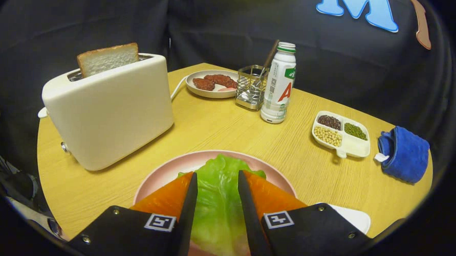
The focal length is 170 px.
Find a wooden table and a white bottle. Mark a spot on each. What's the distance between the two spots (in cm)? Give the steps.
Wooden table: at (218, 129), depth ≈ 37.2 cm
White bottle: at (278, 83), depth ≈ 33.4 cm
Offset in the image plane ≈ 17.1 cm
Depth offset = 37.2 - 33.4 = 3.8 cm
Total distance = sqrt(offset in the image plane^2 + depth offset^2) = sqrt(17.1^2 + 3.8^2) = 17.5 cm
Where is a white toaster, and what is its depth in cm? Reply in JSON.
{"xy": [110, 113], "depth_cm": 21.8}
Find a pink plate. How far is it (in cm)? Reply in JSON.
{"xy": [164, 175], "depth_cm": 21.7}
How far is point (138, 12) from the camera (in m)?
0.785
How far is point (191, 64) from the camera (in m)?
1.003
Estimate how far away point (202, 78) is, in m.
0.601
